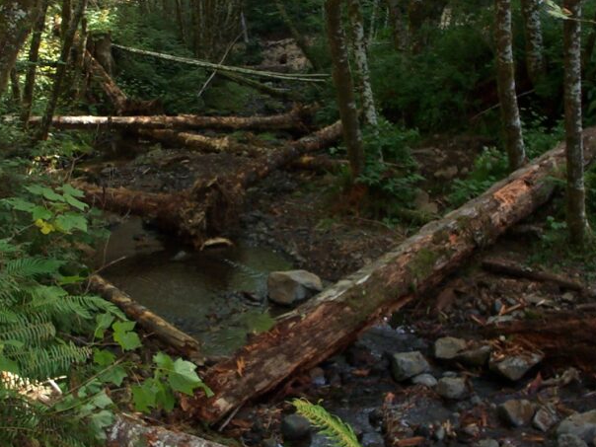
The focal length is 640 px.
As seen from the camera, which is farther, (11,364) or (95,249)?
(95,249)

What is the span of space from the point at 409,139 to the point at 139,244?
466 cm

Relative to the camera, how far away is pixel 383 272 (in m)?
6.55

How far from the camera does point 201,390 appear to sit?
4.93 metres

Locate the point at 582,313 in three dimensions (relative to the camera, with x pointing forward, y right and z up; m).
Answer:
(6.27, 2.59, -0.81)

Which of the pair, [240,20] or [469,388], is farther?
[240,20]

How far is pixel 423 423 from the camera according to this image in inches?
213

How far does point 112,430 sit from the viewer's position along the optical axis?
11.5 feet

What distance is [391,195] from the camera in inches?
372

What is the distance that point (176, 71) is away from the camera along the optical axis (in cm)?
1711

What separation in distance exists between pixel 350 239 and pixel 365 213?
0.63 m

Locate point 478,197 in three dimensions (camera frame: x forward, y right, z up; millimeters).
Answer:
(8247, 2219, 332)

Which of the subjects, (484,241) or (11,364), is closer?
(11,364)

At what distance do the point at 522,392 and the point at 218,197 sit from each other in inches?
201

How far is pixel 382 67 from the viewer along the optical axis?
12817mm

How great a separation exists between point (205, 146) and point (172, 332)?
7364 mm

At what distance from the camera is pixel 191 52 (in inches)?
728

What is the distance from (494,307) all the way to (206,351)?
3.08m

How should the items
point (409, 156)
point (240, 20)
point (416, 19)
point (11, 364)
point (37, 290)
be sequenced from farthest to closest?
point (240, 20) → point (416, 19) → point (409, 156) → point (37, 290) → point (11, 364)

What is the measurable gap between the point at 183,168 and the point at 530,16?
21.7ft

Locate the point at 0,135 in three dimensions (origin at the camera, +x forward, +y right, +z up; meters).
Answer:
(6.71, -3.30, 0.97)

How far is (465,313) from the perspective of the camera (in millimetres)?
7104

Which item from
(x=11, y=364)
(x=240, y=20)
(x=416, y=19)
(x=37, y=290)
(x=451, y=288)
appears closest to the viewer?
(x=11, y=364)
